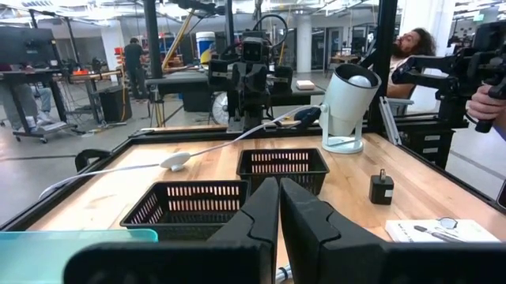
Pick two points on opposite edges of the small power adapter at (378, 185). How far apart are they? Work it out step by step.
True span ≈ 3.3 cm
Opposite edges: (370, 185), (393, 187)
Apparent span = √((393 - 370)² + (187 - 185)²) = 23 px
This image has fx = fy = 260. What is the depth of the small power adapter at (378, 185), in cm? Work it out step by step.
Distance = focal length × true span / apparent span = 260 × 3.3 / 23 = 37.3 cm
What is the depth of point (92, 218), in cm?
40.3
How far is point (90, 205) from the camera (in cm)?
43.8
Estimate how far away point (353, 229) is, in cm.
6.3
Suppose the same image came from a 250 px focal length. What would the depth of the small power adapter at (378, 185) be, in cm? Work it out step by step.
Distance = focal length × true span / apparent span = 250 × 3.3 / 23 = 35.9 cm
